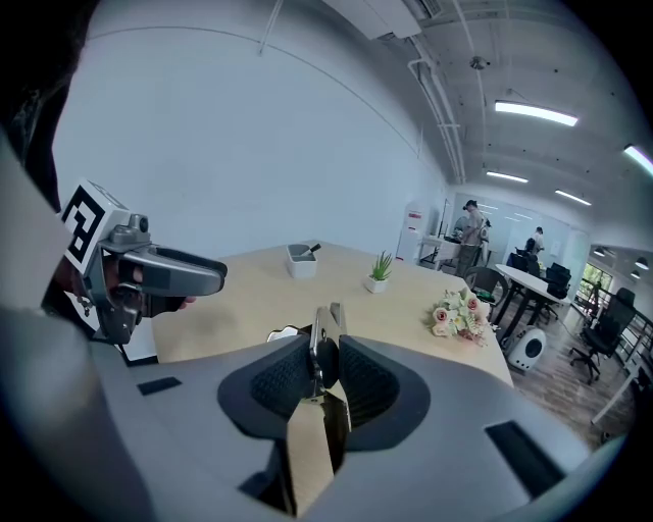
closer to camera (the spot at (369, 213) vs the spot at (234, 246))	The spot at (234, 246)
distance camera to the spot at (293, 289)	1.5 ft
the spot at (330, 210) distance from viewpoint	4.1 ft
the spot at (388, 193)/the spot at (320, 167) closer to camera	The spot at (320, 167)
the spot at (384, 210) depth estimate	6.1 ft
real distance the spot at (384, 210) to the spot at (369, 213)	1.1 ft
